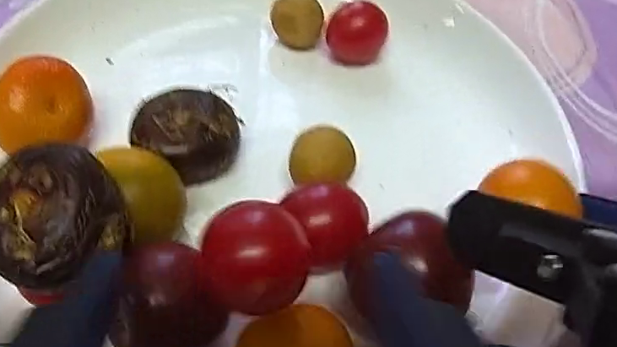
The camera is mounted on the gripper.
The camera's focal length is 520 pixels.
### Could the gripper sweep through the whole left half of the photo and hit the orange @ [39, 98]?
Yes.

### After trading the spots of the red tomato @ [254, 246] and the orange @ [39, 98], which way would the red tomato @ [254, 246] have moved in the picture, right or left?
Left.

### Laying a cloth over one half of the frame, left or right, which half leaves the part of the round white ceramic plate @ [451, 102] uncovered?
Left.

